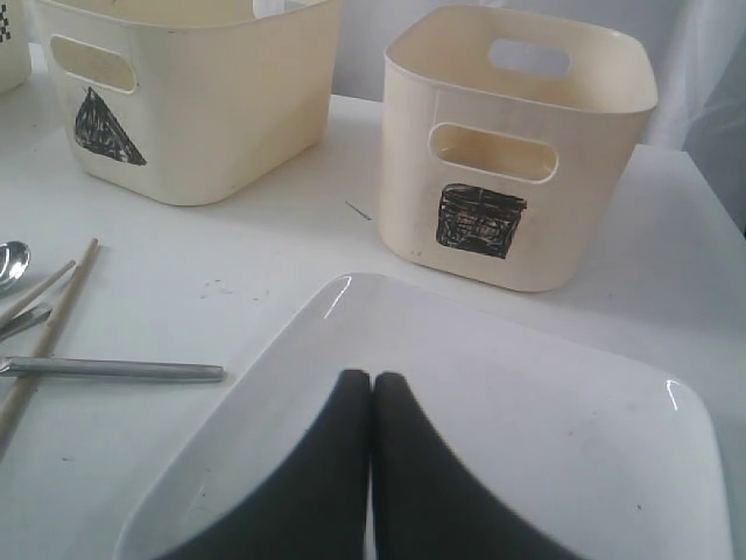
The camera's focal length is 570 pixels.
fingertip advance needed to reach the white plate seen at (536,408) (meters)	0.18
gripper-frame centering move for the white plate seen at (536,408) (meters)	right by 0.10, then down by 0.13
